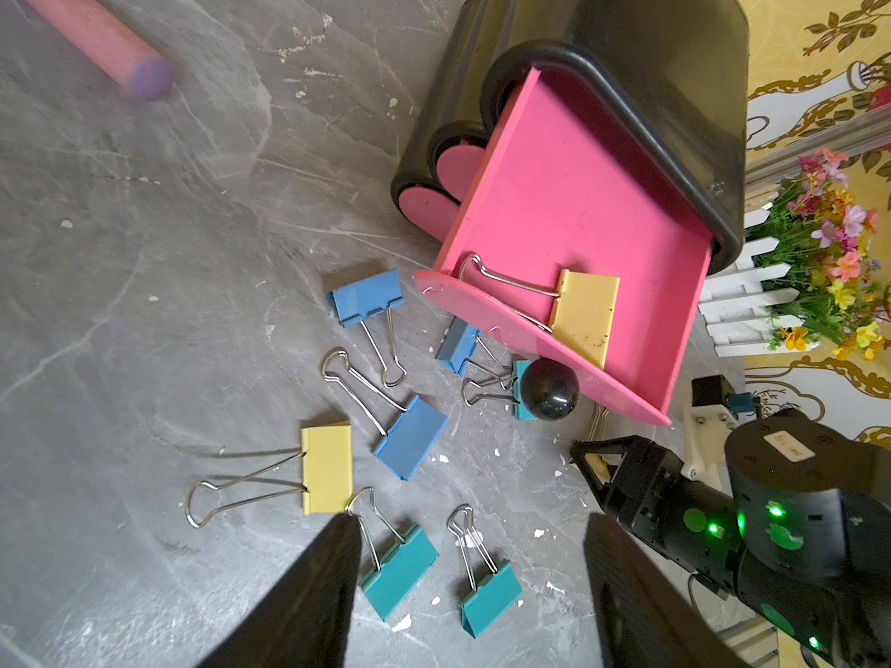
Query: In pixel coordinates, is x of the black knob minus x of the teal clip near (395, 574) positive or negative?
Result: Positive
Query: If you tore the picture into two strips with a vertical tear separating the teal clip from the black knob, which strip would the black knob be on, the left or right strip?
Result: Right
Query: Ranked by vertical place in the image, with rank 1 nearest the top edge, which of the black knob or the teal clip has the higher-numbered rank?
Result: The teal clip
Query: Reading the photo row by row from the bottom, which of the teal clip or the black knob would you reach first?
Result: The teal clip
